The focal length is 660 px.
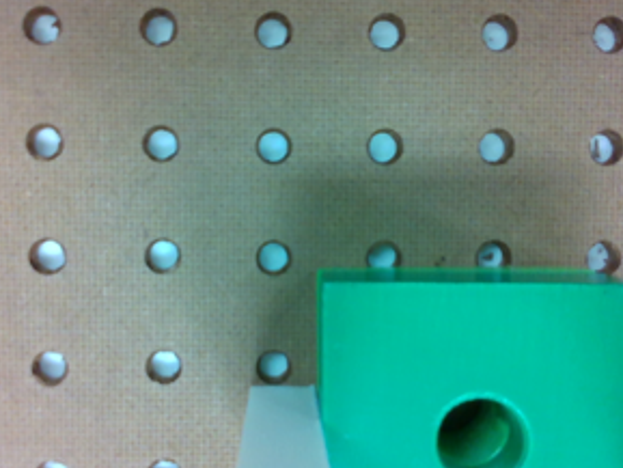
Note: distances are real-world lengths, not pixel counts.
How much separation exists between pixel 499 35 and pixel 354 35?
3.4 centimetres

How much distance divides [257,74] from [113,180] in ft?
0.131

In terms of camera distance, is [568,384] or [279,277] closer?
[568,384]

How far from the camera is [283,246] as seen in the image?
0.497ft

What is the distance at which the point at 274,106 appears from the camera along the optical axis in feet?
0.488

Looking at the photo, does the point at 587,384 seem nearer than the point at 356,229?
Yes

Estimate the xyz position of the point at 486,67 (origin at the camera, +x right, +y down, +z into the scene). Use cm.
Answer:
(3.9, -3.7, 15.1)

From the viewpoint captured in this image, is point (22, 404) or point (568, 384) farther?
point (22, 404)

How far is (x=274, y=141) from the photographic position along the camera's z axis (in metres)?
0.150

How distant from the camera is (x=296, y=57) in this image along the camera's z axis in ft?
0.486

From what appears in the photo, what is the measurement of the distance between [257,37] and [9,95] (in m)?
0.056

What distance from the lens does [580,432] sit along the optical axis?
0.379ft

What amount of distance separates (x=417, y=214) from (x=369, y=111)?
26 mm

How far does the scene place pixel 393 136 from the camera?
151mm

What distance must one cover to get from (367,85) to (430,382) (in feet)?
0.226

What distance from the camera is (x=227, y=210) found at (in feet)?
0.491

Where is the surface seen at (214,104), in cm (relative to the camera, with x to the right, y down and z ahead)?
(-2.2, -2.9, 14.8)

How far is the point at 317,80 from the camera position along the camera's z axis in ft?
0.488

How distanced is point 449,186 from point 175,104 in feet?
0.212

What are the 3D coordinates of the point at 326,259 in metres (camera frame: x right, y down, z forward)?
(0.003, 0.006, 0.151)

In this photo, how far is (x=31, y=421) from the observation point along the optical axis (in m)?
0.151
